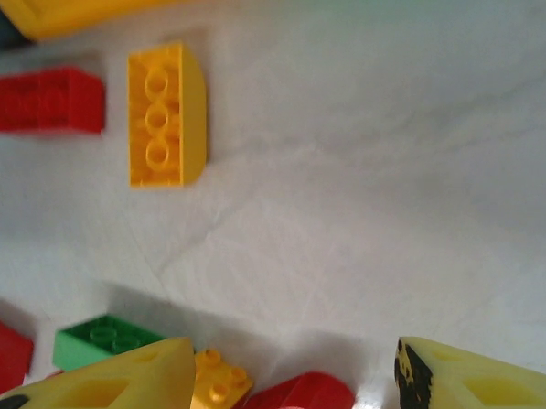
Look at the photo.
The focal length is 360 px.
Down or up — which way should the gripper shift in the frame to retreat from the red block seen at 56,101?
Down
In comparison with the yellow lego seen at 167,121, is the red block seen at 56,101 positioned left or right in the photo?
Left
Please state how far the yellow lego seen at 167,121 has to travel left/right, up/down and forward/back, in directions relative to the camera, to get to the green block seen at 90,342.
0.046 m left, 0.107 m down, 0.017 m forward
